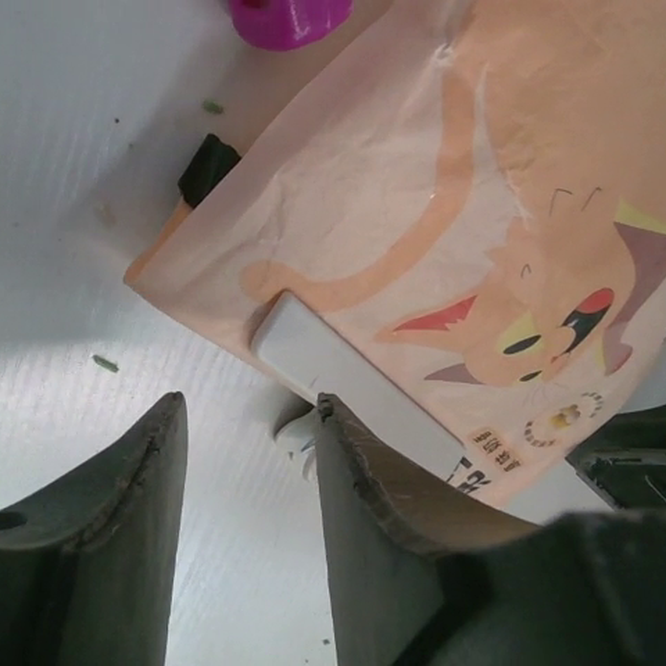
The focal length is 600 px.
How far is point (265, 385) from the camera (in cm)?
19.6
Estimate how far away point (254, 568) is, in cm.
24.0
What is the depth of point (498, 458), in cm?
25.7
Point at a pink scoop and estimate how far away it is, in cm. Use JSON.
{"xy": [289, 33], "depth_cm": 12.4}
